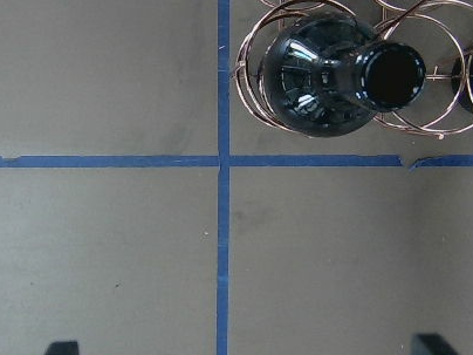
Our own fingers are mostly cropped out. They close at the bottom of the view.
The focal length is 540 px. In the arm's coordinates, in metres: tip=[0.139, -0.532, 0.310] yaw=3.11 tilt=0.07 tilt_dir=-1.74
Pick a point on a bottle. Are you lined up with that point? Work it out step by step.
Bottle: at (330, 75)
Spot straight below the gripper: (213, 208)
Gap right in the picture ≈ 0.053 m
Gap up in the picture ≈ 0.092 m
Picture right, in the arm's axes = (cos(yaw), sin(yaw)) = (cos(3.11), sin(3.11)) = (-1.000, 0.032)
Picture up, in the arm's axes = (-sin(yaw), cos(yaw)) = (-0.032, -1.000)
Move = gap right * picture right + gap up * picture up = 0.053 * (-1.000, 0.032) + 0.092 * (-0.032, -1.000) = (-0.056, -0.090) m
Goal = tip + move = (0.139, -0.532) + (-0.056, -0.090) = (0.083, -0.622) m
Distance to move = sqrt((-0.056)^2 + (-0.090)^2) = 0.106 m
Lined up (within 0.02 m)? 0.106 >= 0.02, so no
